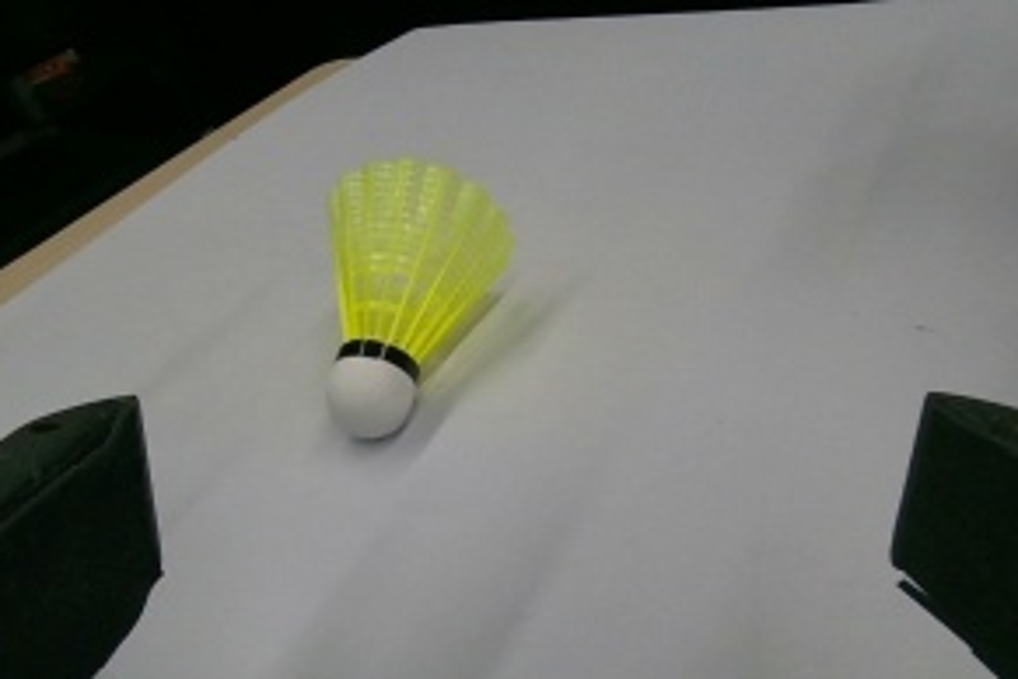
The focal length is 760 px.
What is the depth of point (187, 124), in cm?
120.4
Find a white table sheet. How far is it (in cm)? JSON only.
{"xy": [540, 621], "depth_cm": 17.7}
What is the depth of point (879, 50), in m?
0.371
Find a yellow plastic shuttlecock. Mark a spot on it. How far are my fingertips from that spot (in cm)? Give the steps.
Where the fingertips would meet: at (537, 470), depth ≈ 11.4 cm
Yellow plastic shuttlecock: at (425, 236), depth ≈ 23.5 cm
Ahead = object depth - fingertip depth = 23.5 - 11.4 = 12.1 cm
Right of the fingertips ≈ -2.4 cm
Down from the fingertips ≈ -6.4 cm
Total distance = √(ahead² + right² + down²) = √(12.1² + (-2.4)² + (-6.4)²) = 13.9 cm
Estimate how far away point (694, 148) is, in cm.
33.4
